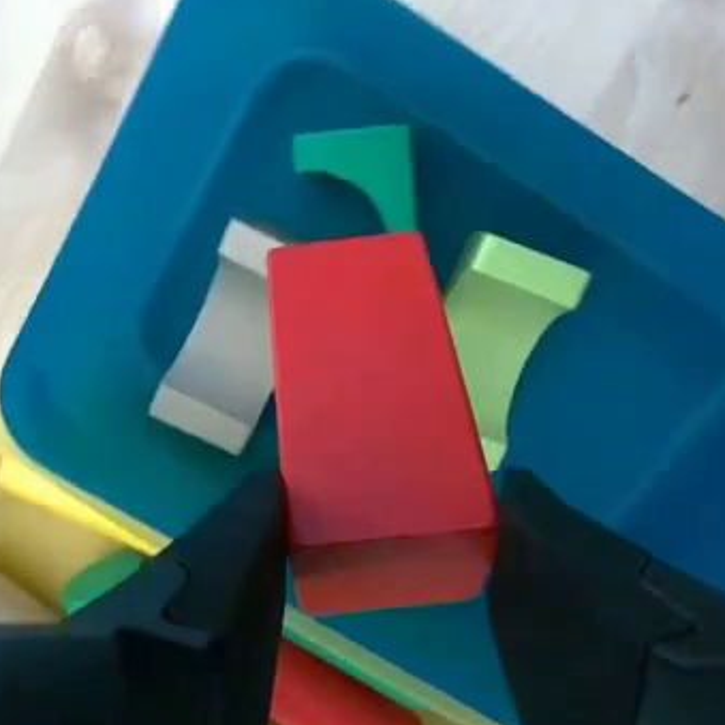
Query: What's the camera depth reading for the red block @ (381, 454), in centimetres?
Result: 10.2 cm
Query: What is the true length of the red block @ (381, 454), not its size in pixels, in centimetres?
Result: 6.4 cm
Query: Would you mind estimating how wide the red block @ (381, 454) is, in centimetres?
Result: 2.9 cm
